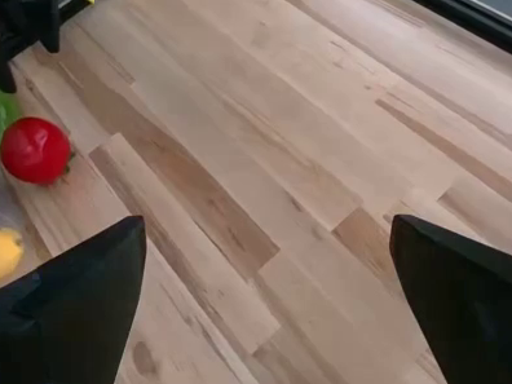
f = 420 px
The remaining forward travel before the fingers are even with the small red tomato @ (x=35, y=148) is 0.311 m.
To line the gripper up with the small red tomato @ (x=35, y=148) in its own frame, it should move 0.219 m to the left and 0.082 m down.
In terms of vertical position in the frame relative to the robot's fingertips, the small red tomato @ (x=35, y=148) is further up.
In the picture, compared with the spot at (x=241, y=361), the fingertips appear higher.
